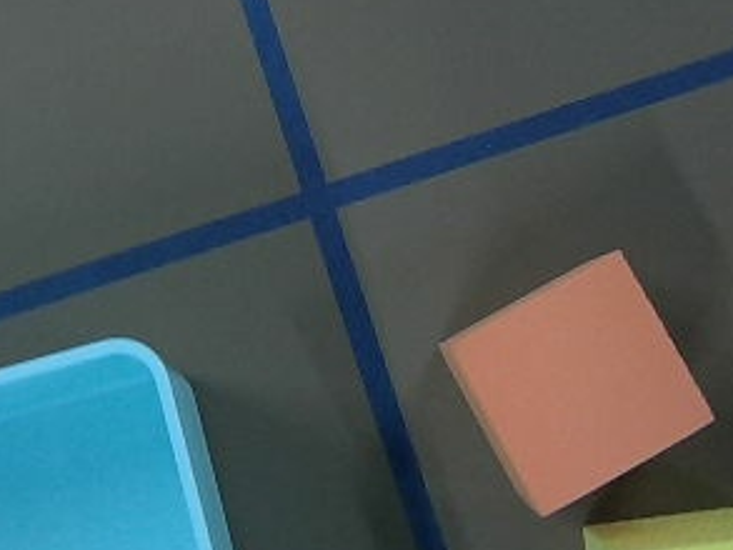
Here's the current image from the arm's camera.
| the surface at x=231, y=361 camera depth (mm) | 433 |
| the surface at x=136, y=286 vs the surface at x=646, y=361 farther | surface at x=136, y=286 |
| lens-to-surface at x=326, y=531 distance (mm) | 430 |
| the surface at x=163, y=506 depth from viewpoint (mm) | 428 |
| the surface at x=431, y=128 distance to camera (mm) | 437 |
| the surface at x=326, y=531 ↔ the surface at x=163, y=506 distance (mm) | 60 |
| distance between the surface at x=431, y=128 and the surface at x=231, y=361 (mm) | 115 |
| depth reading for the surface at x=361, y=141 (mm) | 437 |
